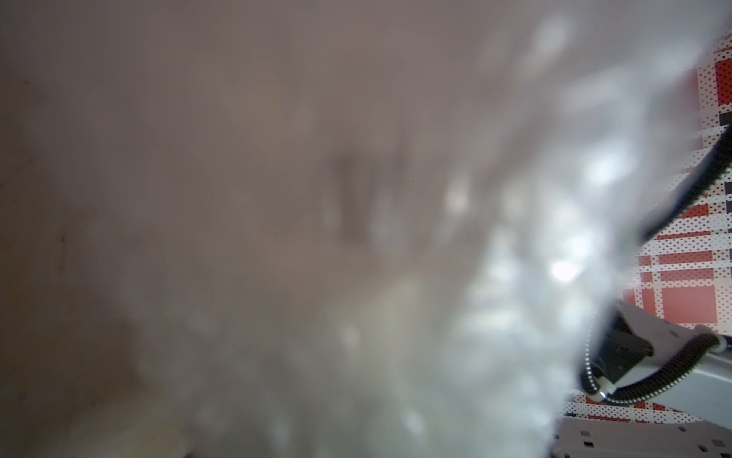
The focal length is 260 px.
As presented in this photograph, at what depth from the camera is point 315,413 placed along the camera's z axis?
0.087 metres

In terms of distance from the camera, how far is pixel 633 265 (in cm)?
49.4

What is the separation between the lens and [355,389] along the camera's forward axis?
90mm

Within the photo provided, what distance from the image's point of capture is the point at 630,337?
0.676 ft

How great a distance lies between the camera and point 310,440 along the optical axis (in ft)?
0.196

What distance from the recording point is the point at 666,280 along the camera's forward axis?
0.477 metres

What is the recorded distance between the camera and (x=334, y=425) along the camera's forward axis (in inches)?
2.51
